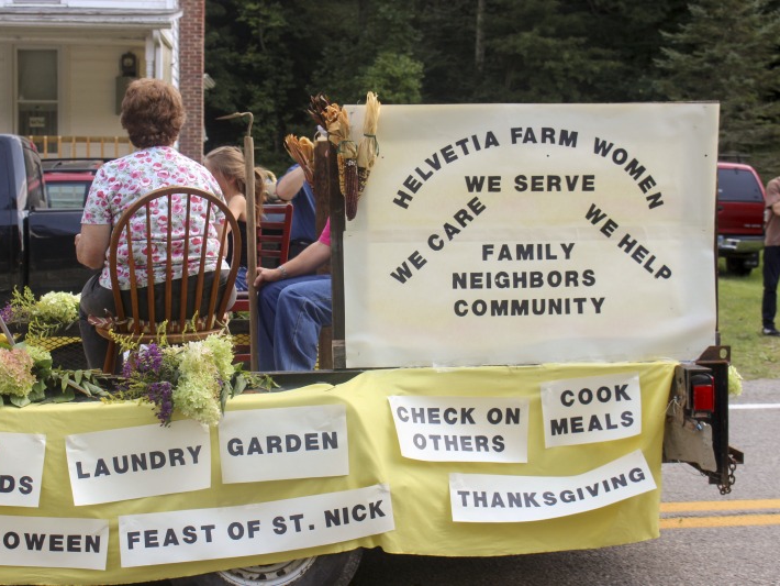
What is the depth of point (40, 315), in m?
4.820
